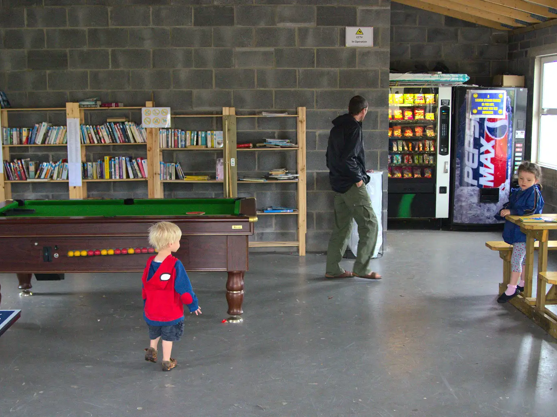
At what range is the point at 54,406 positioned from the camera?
3.50 meters

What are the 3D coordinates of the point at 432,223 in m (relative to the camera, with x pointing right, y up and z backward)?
(2.19, -0.21, -9.29)

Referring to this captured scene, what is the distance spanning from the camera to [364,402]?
11.7ft

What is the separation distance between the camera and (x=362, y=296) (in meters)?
5.63

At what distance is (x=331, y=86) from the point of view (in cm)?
728

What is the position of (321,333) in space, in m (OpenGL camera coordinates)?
(0.31, -0.91, -4.68)

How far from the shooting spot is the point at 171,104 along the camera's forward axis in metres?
7.28

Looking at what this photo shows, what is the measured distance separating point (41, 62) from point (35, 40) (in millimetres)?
252

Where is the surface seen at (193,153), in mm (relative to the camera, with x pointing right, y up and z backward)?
(-969, 628, -7415)

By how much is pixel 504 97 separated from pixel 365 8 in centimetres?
255

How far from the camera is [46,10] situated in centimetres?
713

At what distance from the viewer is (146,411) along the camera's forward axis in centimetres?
345

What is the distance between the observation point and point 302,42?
7230mm

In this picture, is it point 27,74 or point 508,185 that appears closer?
point 27,74

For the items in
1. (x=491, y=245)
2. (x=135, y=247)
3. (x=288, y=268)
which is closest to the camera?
(x=135, y=247)

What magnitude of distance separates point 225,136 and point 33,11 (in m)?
2.55

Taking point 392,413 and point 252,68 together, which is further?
point 252,68

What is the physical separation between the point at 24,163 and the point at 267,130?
276 centimetres

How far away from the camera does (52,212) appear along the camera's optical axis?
209 inches

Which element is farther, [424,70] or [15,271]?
[424,70]

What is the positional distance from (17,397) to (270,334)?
5.77ft

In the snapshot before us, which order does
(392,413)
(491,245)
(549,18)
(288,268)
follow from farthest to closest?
(549,18), (288,268), (491,245), (392,413)

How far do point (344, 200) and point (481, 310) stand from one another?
1652mm
